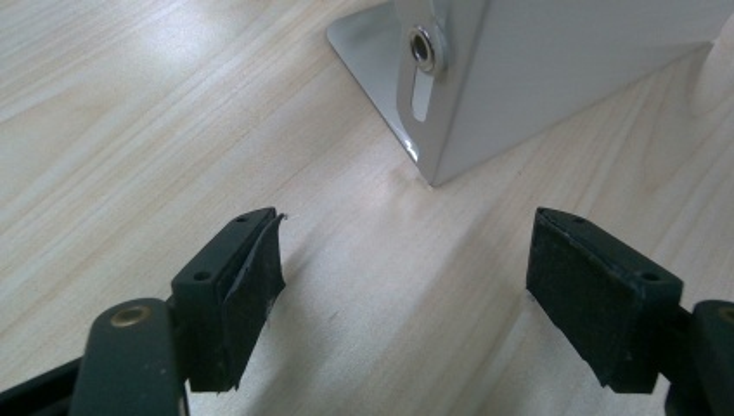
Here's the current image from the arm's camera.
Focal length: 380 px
(1) How far from the camera would you say the point at column 52, row 352 is (centimeters)? Leave out the unit.
Solution: 10
(2) How far back from the lens is the point at column 431, row 139 (centimeters)? Leave out the unit.
Solution: 11
(3) For this image, determine the depth of the point at column 253, row 108. (Unit: centimeters) Leave out the unit.
Solution: 14
(4) What distance separates the point at column 293, row 368 from the point at column 52, row 352 (centimeters)? Leave out the unit.
Solution: 7
(5) What's nearer the camera in this picture, the point at column 310, row 35 or the point at column 293, row 368?
Solution: point at column 293, row 368
(6) The point at column 487, row 252: less than 5.2 cm from camera?
Solution: no
(7) I'd like the distance from the camera to the point at column 167, row 167. (Unit: centimeters) Leave out the unit.
Solution: 13
(8) Between the point at column 253, row 108 and the point at column 487, row 252, how far is it (centimeters)? Leave out the unit.
Solution: 10
